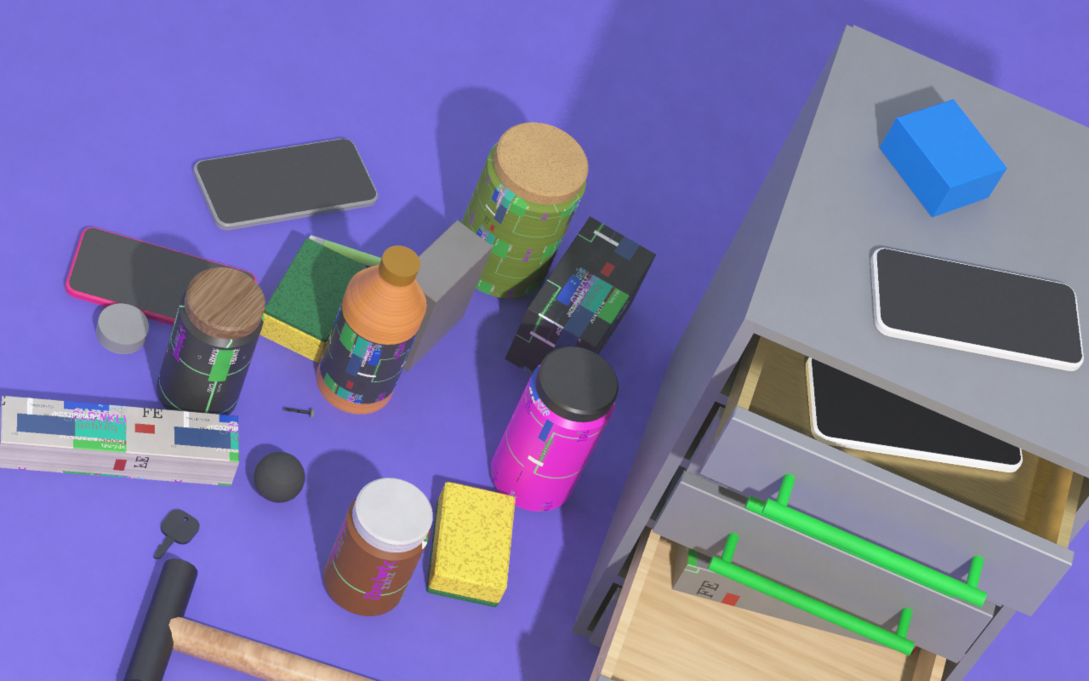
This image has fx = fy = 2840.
Answer this for the image: the cap at column 122, row 329 closer to the camera than the spot at column 1083, row 114?
1: No
2: Yes
Answer: 2
How long would a straight line from the cap at column 122, row 329 to the phone at column 284, row 184 be?
1: 1.5 ft
2: 0.7 ft
Answer: 2
Work out how far the spot at column 770, row 620 is from the box at column 118, row 441.
1: 1.7 ft
2: 3.4 ft
Answer: 1
How far into the scene is the box at column 118, row 441, counting from the camera?
1: 71.2 ft
2: 7.1 ft
3: 33.1 ft
4: 15.4 ft
Answer: 2
camera to the spot at column 770, row 620 distance pls
1: 14.1 ft
2: 55.6 ft
3: 7.1 ft
4: 28.0 ft
Answer: 3
